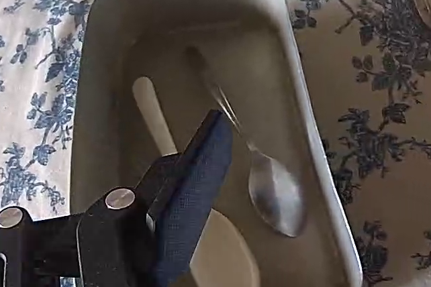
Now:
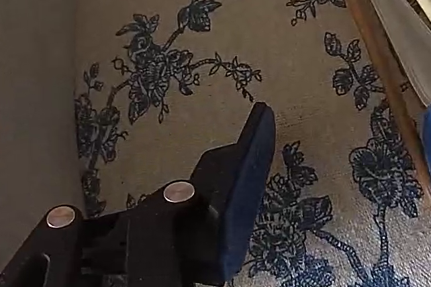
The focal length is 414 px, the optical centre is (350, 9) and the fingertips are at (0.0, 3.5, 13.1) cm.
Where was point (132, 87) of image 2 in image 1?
[358, 156]
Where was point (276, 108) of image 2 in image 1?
out of view
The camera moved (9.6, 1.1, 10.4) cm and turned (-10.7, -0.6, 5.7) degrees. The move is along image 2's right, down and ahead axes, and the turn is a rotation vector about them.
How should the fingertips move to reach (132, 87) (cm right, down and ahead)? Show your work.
Same point in image 1: (358, 156)
Lens distortion: too large to triangulate
Depth ≈ 13.8 cm
Right of the camera ≈ -8.2 cm
Down from the camera ≈ 2.9 cm
From the fingertips = (right, down, depth) - fingertips = (-8.2, 2.9, 13.8) - (0.0, 3.5, 13.1) = (-8.2, -0.6, 0.7) cm
Between the fingers? no
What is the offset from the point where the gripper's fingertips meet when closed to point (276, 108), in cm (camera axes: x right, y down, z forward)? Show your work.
Same point in image 1: out of view, so can't triangulate
Depth ≈ 13.6 cm
Right of the camera = (x - centre x) × depth / focal length = (276 - 350) × 13.6 / 414 = -2.4 cm
Down from the camera = (y - centre y) × depth / focal length = (108 - 9) × 13.6 / 414 = 3.3 cm
From the fingertips = (right, down, depth) - fingertips = (-2.4, 3.3, 13.6) - (0.0, 3.5, 13.1) = (-2.4, -0.2, 0.5) cm
Between the fingers? maybe
